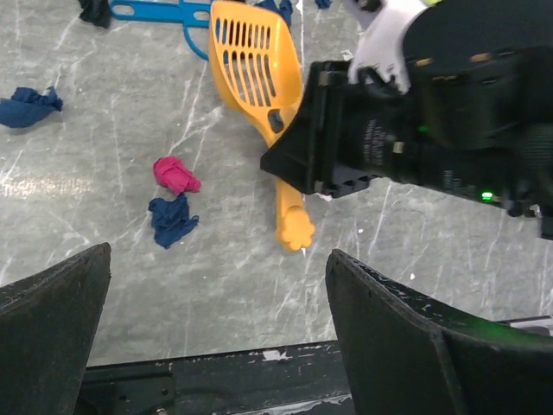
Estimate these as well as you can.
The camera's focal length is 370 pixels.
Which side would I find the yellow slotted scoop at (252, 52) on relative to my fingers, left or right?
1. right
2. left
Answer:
1
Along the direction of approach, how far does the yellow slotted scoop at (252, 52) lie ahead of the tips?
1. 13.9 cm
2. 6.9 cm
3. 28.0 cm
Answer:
3
